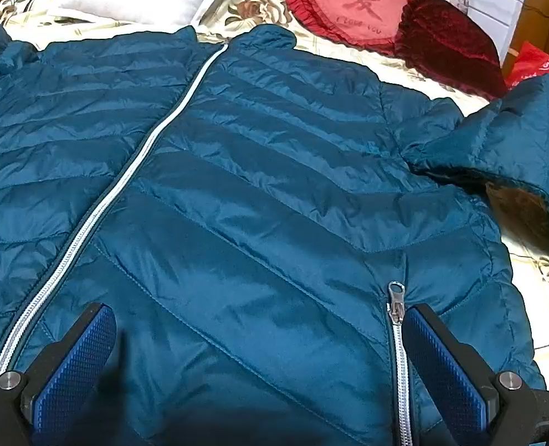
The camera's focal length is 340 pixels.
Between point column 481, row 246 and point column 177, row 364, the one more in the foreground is point column 177, row 364.
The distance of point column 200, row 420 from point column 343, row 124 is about 10.9 inches.
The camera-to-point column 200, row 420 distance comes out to 4.6 inches.
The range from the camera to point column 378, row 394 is 5.4 inches.
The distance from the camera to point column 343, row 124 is 12.4 inches.
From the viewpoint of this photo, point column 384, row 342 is 6.2 inches away.
